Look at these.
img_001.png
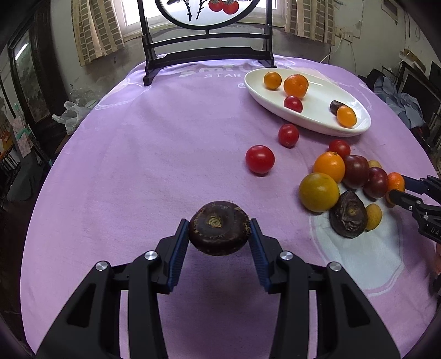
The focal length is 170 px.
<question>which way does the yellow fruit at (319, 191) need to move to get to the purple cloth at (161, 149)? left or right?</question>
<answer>Left.</answer>
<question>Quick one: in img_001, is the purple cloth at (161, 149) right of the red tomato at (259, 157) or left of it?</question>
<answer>Left.</answer>
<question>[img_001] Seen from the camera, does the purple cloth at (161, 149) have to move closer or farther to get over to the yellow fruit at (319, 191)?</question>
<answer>Closer.</answer>
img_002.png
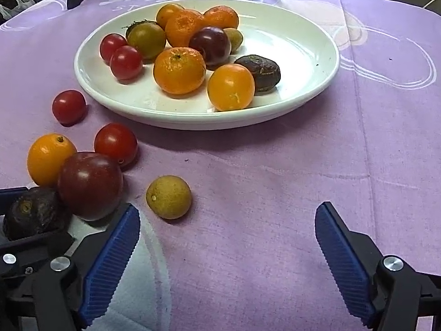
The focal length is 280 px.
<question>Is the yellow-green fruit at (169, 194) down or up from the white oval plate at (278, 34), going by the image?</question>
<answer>Down.</answer>
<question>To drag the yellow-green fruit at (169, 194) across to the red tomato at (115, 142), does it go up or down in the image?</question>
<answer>Up.</answer>
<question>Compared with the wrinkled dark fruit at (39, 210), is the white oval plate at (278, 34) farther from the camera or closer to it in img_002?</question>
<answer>Farther.</answer>
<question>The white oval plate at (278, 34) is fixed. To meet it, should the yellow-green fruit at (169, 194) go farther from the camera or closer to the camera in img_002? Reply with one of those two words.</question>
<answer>Farther.</answer>
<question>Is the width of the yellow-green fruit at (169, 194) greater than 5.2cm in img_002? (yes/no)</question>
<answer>No.</answer>
